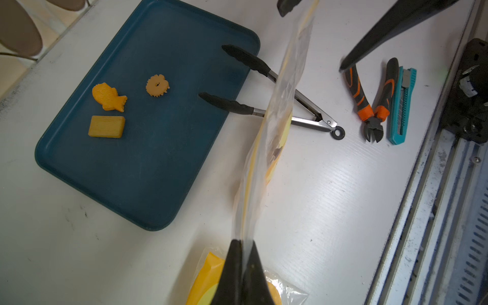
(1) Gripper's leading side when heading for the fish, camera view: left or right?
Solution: left
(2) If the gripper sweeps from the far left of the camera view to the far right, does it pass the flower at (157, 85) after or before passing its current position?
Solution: before
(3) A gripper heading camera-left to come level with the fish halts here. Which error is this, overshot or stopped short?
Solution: stopped short
